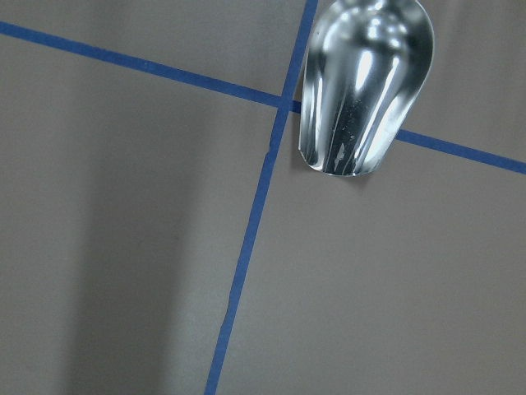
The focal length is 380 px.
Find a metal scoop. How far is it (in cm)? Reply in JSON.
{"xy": [371, 45], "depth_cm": 30.3}
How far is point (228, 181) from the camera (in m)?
0.333
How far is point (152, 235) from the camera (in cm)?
33.3
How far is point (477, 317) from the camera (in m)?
0.354
